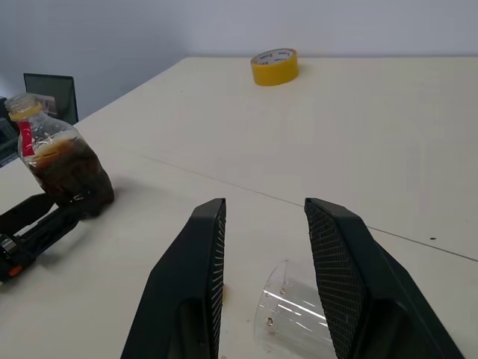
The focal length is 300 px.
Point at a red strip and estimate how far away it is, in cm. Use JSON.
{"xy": [27, 142], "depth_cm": 29.5}
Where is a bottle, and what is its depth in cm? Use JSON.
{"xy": [67, 168], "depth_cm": 31.9}
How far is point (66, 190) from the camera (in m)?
0.325
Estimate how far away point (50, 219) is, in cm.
30.9
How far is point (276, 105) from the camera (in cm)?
47.4
